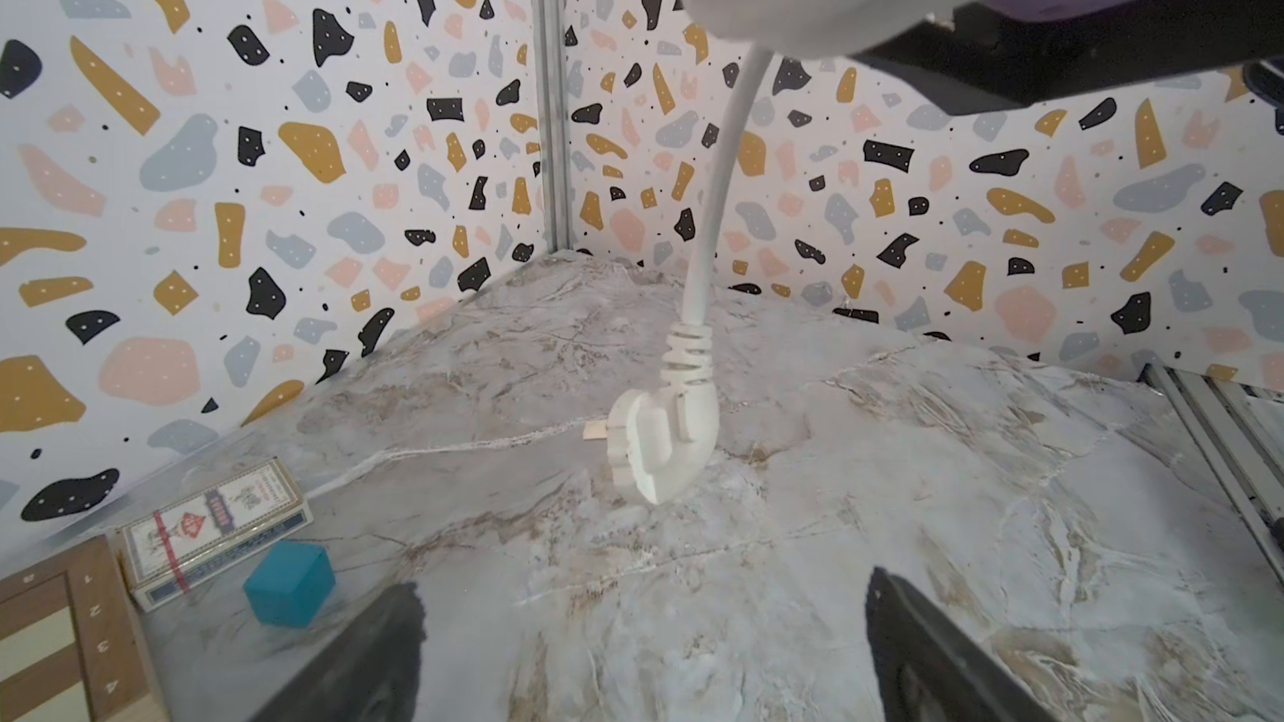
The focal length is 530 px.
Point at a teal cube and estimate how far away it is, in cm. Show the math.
Position in the image: (291, 580)
Edge pixels: (260, 562), (321, 604)
Span in the image = sqrt((321 - 260)**2 + (604 - 562)**2) = 74 px
True span ~ 4.0 cm
Depth = focal length * true span / span in the image = 530 * 4.0 / 74 = 28.6 cm
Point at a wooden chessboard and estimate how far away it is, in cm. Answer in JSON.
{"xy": [29, 679], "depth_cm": 24.1}
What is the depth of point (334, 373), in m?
0.536
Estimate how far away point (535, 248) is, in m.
0.792
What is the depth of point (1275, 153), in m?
0.467
